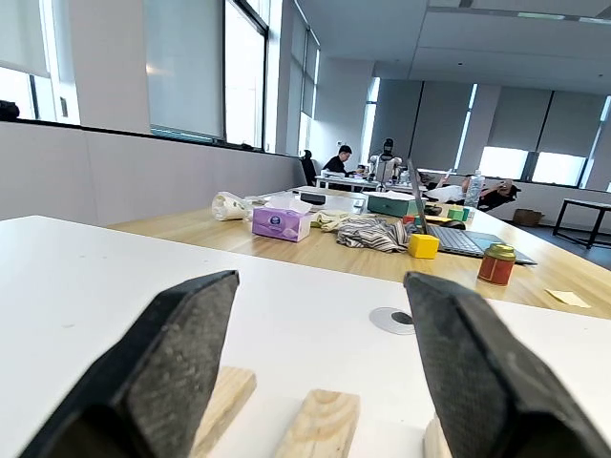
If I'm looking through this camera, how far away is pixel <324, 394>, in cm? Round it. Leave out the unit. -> 19
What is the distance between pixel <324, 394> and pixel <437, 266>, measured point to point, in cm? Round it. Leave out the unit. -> 44
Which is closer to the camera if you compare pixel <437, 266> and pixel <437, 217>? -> pixel <437, 266>
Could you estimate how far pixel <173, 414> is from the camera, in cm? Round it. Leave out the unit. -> 6
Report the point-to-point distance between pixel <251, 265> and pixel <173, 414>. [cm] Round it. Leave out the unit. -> 38
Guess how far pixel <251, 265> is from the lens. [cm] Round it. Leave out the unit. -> 44
